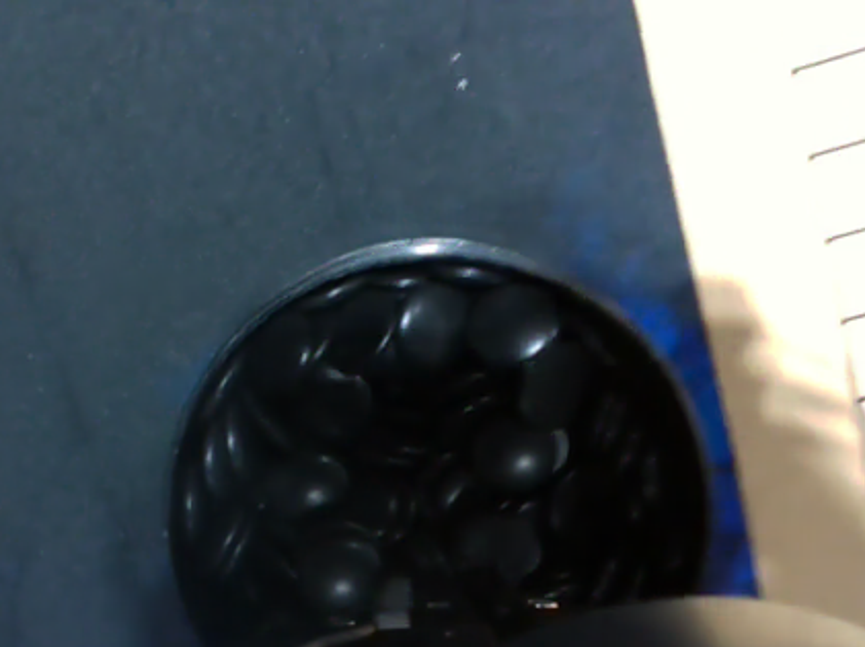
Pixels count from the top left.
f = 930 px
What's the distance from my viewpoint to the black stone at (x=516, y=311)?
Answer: Looks like 8.6 in.
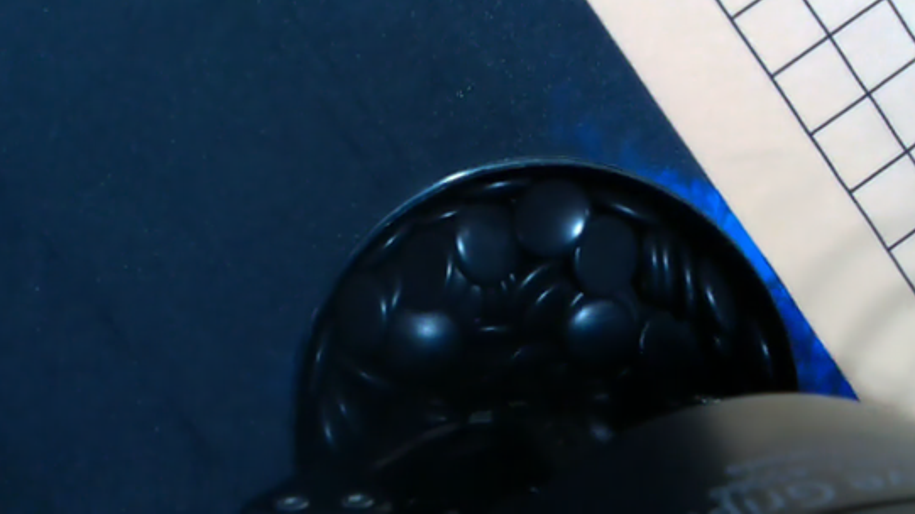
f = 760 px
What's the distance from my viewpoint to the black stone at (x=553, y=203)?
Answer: Looks like 7.9 in.
